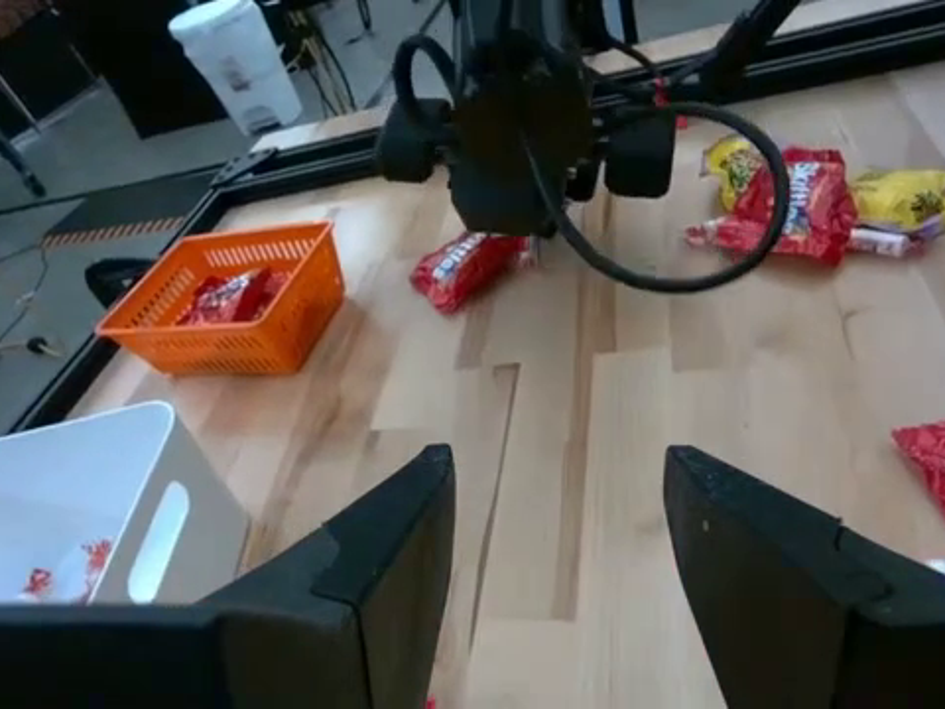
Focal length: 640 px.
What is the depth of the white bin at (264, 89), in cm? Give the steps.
Physical span ~ 40.7 cm
Edge pixels: (209, 82), (276, 48)
Span in the image = sqrt((276 - 209)**2 + (82 - 48)**2) = 75 px
Depth = focal length * physical span / span in the image = 640 * 40.7 / 75 = 347.3 cm
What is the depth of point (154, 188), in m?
3.439
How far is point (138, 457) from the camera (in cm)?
33.4
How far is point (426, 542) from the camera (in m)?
0.083
